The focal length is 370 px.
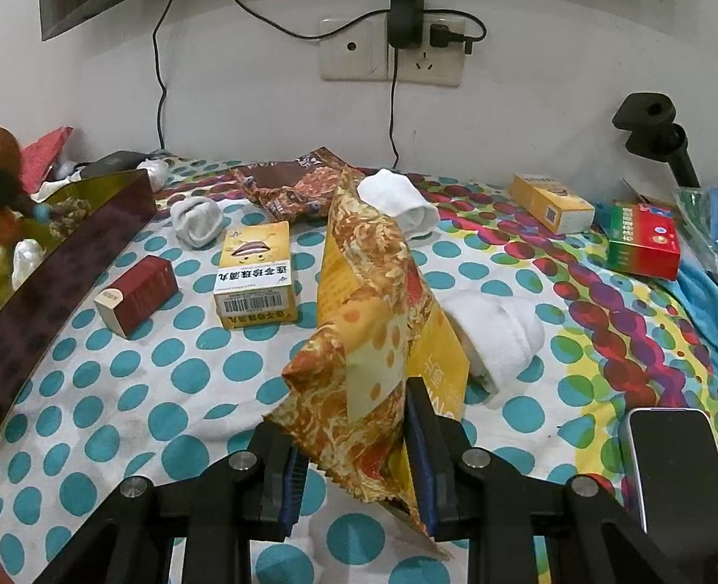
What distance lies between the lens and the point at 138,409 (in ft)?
0.582

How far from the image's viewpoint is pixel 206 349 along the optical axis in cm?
21.6

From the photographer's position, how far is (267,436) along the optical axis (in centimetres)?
8.7

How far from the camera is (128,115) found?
51.3cm

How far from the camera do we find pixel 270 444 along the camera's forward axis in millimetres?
84

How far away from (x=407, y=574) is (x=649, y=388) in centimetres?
18.0

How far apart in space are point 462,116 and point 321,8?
21.7 cm

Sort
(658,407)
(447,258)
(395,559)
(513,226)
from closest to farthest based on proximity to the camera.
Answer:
(395,559) < (658,407) < (447,258) < (513,226)

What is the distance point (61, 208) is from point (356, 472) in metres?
0.413

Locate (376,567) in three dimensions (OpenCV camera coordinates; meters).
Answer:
(0.007, 0.112, 0.119)

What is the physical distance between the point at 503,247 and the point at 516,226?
0.050m

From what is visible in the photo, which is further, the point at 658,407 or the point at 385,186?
the point at 385,186

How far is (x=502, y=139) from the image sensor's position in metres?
0.384

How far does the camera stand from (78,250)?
248 mm

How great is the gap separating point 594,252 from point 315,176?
0.920 ft

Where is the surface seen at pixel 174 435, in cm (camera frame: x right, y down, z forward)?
(-9.8, 7.6, 16.6)

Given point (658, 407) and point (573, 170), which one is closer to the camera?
point (658, 407)

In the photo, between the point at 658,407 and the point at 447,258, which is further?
the point at 447,258

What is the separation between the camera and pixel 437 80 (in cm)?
36.3

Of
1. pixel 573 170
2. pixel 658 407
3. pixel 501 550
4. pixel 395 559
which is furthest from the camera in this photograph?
pixel 573 170

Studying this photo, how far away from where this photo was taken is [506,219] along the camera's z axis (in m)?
0.346

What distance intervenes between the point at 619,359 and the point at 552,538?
189 mm

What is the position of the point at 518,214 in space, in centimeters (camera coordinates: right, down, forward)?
(16.8, -8.1, 35.5)
